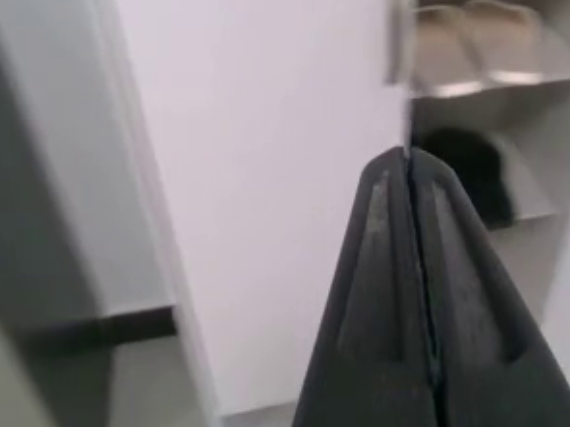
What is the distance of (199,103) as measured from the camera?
21.06 inches

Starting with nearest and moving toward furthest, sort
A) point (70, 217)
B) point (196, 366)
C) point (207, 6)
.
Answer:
point (207, 6) → point (196, 366) → point (70, 217)

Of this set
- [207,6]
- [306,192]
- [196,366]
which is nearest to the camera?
[207,6]

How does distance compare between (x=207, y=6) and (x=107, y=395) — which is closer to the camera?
(x=207, y=6)

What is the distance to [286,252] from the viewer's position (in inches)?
25.96

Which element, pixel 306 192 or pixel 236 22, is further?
pixel 306 192

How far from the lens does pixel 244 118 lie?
550mm

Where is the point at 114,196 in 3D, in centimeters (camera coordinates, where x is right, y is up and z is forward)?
(-23.1, 2.4, 90.6)

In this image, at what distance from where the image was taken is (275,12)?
49.1cm

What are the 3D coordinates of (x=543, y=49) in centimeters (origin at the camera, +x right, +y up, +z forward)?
(28.0, 17.9, 67.2)

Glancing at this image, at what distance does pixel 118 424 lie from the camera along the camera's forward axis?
0.978m

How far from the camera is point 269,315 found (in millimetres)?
719

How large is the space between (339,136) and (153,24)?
0.603 ft

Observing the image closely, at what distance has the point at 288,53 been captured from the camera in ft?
1.690

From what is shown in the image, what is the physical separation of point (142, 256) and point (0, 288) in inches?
12.17

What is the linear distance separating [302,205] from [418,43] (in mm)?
212

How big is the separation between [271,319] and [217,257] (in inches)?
4.55

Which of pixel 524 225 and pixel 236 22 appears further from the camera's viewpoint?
pixel 524 225

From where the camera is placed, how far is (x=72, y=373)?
0.861 m

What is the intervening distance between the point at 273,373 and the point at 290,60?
0.416 metres

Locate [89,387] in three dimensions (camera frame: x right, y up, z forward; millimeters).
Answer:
(-265, -237, 917)

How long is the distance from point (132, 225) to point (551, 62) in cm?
60.0

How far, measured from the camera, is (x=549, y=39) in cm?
68.6
